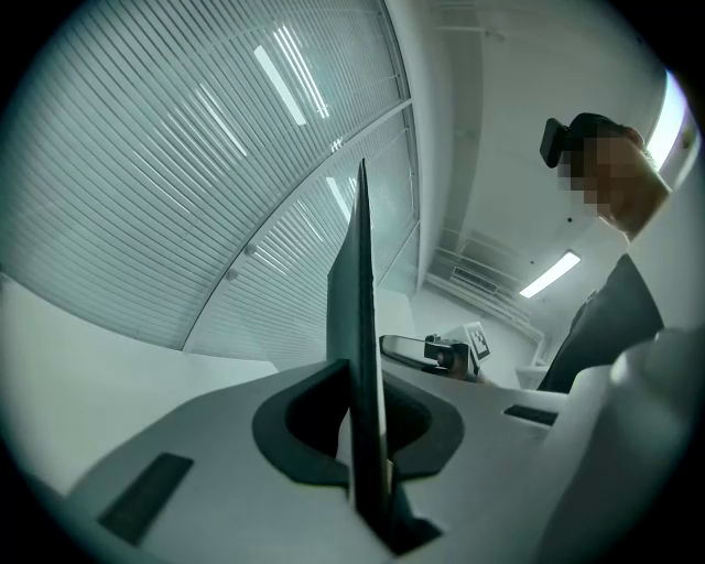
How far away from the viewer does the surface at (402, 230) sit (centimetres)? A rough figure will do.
164 centimetres

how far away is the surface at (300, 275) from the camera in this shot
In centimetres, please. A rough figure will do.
81 centimetres

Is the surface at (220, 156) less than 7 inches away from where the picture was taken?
no

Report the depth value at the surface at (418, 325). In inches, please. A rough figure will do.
144 inches

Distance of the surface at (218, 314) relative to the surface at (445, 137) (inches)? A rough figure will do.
100 inches

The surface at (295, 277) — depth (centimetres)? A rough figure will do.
79 centimetres

